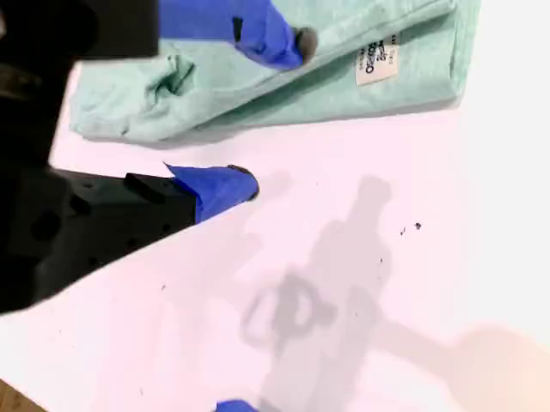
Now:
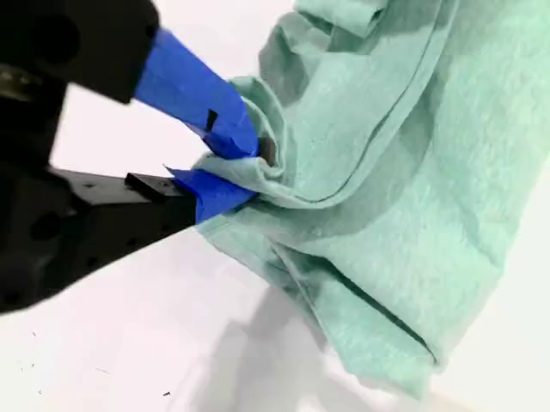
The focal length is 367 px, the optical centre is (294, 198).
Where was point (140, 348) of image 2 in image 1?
[130, 303]
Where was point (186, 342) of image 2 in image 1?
[158, 281]
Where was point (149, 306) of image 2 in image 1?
[124, 271]
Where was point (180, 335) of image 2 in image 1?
[152, 278]
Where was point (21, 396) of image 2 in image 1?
[63, 388]
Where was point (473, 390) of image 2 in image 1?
[319, 205]
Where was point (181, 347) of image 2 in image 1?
[156, 285]
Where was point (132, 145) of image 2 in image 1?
[61, 159]
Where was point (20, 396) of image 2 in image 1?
[63, 389]
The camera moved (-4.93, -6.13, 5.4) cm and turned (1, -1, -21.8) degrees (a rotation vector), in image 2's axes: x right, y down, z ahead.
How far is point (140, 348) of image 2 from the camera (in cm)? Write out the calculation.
Match in image 1: (130, 303)
Lens distortion: too large to triangulate
Depth by eye: about 23.4 cm
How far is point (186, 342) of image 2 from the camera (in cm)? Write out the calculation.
Match in image 1: (158, 281)
Lens distortion: too large to triangulate
Depth by eye: about 21.5 cm
